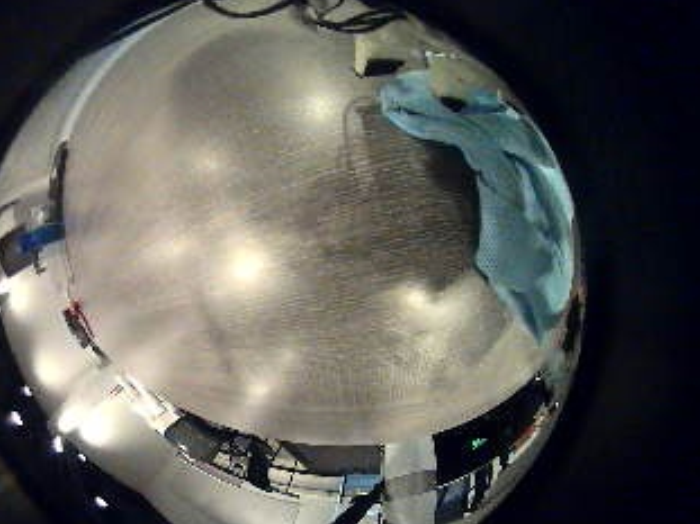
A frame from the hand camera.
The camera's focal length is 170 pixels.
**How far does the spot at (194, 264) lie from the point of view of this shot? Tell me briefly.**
Looks like 8.0 centimetres.

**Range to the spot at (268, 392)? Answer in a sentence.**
It's about 11.1 centimetres away.

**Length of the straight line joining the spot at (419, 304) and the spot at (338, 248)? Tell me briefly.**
Roughly 5.5 centimetres in a straight line.

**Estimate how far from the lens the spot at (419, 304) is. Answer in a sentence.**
It's 9.6 centimetres away.

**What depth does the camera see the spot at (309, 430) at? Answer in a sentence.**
That's 13.0 centimetres.

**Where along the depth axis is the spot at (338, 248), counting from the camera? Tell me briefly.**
Close to 8.6 centimetres.

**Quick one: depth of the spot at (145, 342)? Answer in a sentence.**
It's roughly 9.4 centimetres from the lens.

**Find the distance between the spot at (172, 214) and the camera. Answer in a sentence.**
The depth is 7.0 centimetres.

